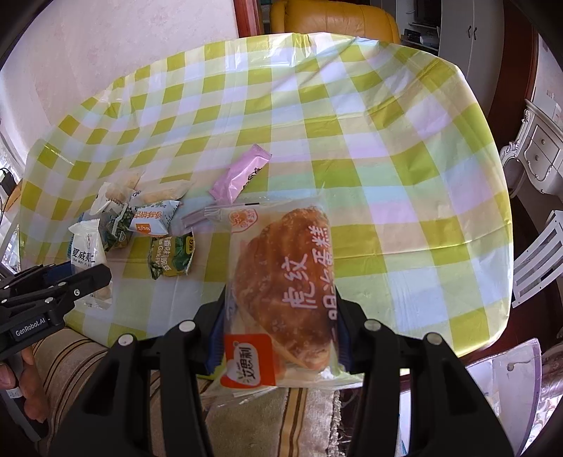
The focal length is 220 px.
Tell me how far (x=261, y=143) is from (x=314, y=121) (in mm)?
97

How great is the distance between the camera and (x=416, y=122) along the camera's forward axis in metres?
0.234

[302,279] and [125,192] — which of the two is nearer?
[302,279]

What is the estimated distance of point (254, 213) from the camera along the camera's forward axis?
115 millimetres

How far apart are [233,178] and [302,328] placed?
196 mm

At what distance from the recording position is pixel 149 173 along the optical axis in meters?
0.310

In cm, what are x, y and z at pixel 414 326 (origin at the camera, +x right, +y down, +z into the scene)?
(11.4, 8.1, 14.6)

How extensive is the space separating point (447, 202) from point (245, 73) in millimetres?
493

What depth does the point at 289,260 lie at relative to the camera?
0.320 ft

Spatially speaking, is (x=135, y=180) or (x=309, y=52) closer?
(x=135, y=180)

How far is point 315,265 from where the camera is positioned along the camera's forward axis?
97mm

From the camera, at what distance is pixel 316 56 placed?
1.266ft

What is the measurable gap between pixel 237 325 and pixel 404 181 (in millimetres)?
256

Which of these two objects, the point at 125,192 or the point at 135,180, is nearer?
the point at 125,192

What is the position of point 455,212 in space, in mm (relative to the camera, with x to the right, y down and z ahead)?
(206, -23, 193)

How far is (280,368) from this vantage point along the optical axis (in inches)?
2.92

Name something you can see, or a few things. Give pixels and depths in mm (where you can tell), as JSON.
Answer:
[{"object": "green packet", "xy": [172, 258], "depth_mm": 186}, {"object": "clear bread bag", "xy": [281, 281]}, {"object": "orange-and-white packet", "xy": [151, 221], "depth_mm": 206}, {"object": "pink packet", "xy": [241, 173], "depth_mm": 241}]

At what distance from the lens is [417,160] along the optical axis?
23.4 centimetres
